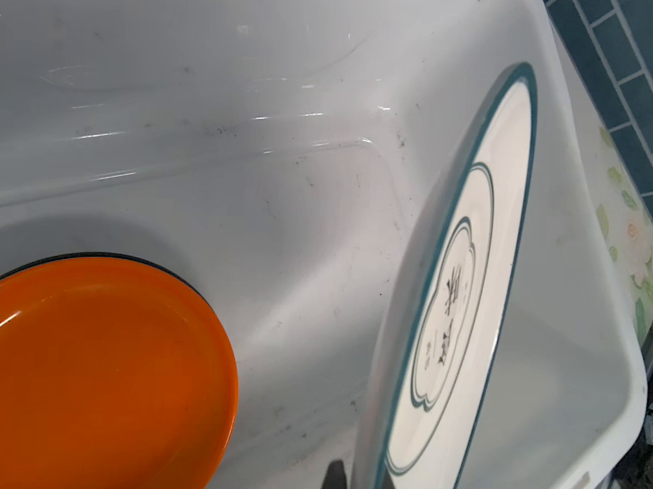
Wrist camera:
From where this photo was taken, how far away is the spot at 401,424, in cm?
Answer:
Somewhere near 10.5 cm.
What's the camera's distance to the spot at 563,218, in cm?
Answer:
Roughly 25.8 cm.
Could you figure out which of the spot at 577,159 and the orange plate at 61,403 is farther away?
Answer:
The spot at 577,159, by depth.
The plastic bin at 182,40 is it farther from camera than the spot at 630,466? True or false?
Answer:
False
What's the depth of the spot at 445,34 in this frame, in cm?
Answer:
Depth: 27.6 cm.
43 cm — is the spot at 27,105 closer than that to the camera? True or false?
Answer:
True
